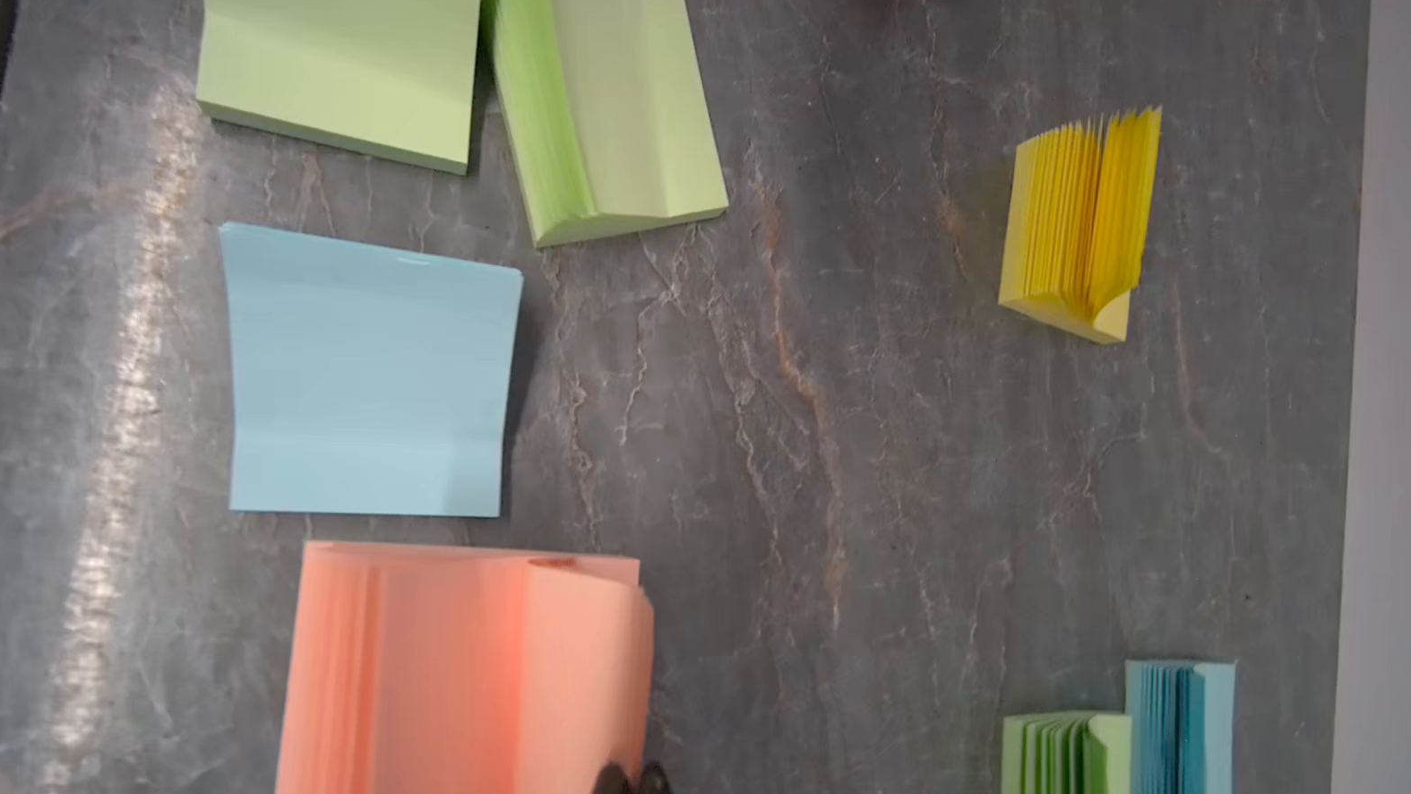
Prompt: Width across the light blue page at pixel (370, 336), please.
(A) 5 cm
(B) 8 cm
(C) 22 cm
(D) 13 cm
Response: (B)

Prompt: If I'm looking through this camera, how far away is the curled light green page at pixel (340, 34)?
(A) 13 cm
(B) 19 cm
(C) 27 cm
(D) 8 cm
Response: (B)

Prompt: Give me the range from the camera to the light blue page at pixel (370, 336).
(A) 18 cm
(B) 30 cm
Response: (A)

